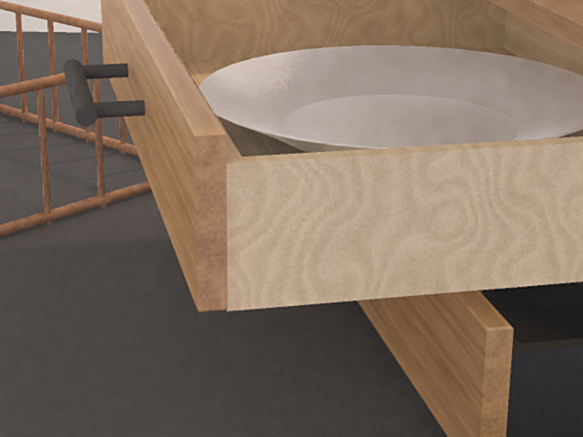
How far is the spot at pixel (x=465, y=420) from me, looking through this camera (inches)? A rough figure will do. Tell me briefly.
I'd estimate 23 in.
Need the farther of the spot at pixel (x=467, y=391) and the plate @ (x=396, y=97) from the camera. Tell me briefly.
The farther one is the plate @ (x=396, y=97).
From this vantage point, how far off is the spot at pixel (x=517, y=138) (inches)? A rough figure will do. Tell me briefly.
29 in from the camera.
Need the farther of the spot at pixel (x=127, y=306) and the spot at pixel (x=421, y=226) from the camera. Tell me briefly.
The spot at pixel (x=127, y=306) is further away.
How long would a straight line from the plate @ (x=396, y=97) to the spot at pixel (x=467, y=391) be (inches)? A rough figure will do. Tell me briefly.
Estimated: 11 in.
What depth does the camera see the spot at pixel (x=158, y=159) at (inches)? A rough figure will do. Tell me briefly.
Maybe 25 in.
